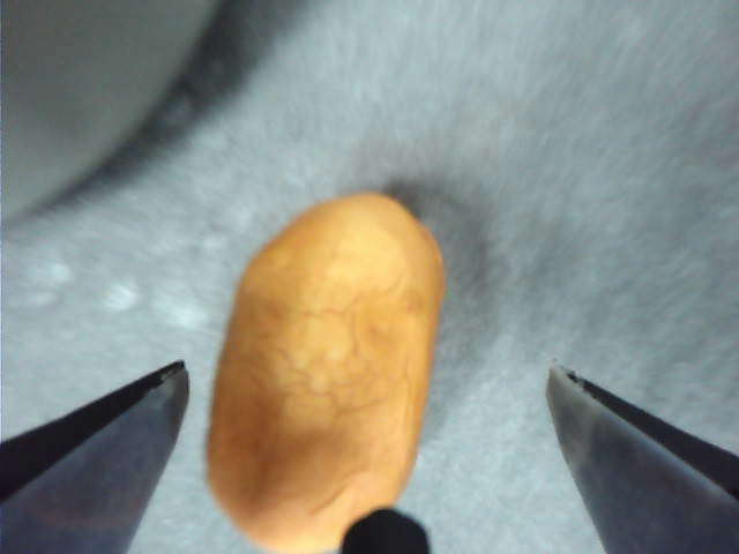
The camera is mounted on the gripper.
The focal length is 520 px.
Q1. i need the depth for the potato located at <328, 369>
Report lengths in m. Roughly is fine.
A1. 0.11

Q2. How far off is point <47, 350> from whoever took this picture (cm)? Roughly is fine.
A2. 18

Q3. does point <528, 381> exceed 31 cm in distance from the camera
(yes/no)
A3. no

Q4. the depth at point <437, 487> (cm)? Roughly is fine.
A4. 17

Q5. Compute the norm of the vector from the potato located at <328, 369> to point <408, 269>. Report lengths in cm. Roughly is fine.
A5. 3

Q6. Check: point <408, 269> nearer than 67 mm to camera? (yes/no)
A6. no

